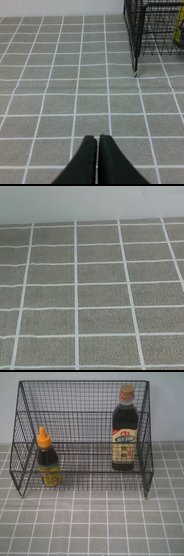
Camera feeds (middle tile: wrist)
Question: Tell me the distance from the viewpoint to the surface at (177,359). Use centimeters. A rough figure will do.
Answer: 38 centimeters

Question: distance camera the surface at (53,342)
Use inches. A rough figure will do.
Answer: 16 inches

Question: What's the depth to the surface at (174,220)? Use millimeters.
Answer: 576 millimeters

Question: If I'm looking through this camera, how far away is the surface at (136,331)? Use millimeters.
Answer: 405 millimeters

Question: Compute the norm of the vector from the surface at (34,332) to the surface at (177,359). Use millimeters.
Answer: 113 millimeters

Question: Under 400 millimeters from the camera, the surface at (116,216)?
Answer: No

